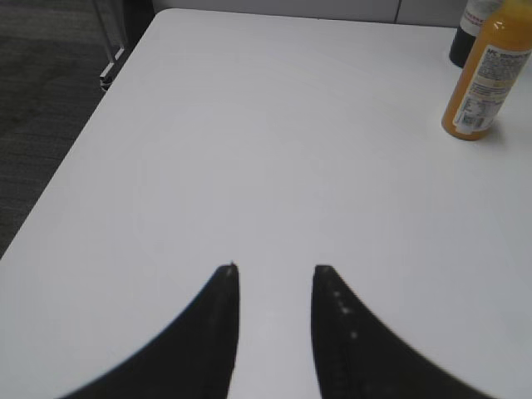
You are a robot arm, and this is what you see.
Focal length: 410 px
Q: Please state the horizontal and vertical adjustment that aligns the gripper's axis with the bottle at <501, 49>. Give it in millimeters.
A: Right by 219 mm / up by 59 mm.
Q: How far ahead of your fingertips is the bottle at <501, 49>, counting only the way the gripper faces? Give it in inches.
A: Roughly 12.5 in.
